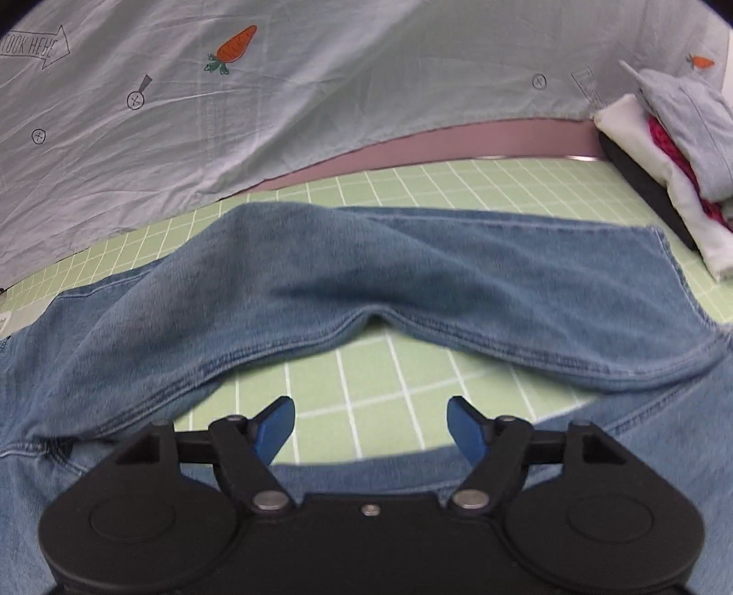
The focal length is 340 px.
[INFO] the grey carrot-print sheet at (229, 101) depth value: 0.315 m
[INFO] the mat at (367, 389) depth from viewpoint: 0.221 m
